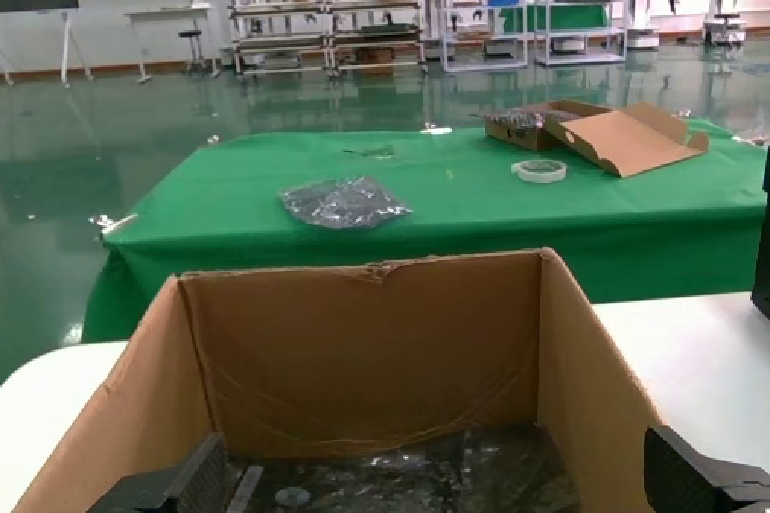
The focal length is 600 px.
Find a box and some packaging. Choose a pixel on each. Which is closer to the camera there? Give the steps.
Box: pixel (362, 360), depth: about 39.8 cm
Packaging: pixel (633, 139), depth: about 115.1 cm
Compare the depths: 39.8 < 115.1
Closer to the camera: box
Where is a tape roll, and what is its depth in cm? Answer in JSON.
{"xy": [537, 172], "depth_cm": 106.5}
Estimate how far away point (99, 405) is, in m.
0.266
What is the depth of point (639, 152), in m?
1.101
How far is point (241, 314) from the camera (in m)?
0.381
